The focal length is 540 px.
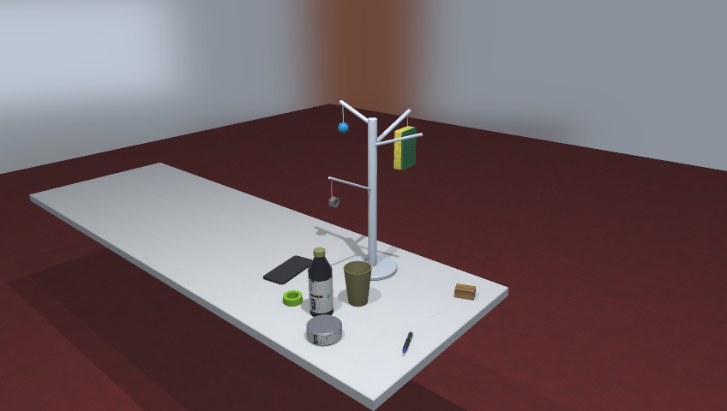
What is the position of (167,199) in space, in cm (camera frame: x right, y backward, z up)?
(-78.5, -214.9, 2.2)

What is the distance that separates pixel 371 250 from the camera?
156.7 cm

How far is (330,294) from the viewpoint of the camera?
1.35 m

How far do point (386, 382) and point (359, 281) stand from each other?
0.30m

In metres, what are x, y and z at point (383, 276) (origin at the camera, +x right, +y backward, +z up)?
(0.058, -1.537, -0.203)

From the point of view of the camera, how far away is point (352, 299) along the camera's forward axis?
140.3 cm

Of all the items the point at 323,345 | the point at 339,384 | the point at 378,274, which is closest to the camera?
the point at 339,384

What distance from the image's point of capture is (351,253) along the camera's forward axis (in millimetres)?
1702

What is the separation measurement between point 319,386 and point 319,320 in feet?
3.04

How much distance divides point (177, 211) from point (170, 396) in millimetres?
714

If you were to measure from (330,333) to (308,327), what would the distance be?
0.192 feet

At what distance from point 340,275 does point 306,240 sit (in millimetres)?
271

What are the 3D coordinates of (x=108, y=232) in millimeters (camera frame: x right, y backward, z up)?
(-884, -1859, -94)

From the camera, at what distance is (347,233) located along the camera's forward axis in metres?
1.84

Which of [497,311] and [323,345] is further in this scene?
[497,311]

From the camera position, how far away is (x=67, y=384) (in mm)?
2122

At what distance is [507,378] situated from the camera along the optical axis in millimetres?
2140

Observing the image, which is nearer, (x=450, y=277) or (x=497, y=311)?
(x=450, y=277)

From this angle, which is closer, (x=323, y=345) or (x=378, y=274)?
(x=323, y=345)

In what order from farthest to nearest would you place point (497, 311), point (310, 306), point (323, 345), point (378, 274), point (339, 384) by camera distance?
point (497, 311), point (378, 274), point (310, 306), point (323, 345), point (339, 384)

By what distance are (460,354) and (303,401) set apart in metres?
0.70

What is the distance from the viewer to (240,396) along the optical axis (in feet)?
6.74

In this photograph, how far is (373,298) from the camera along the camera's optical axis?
144.8 cm
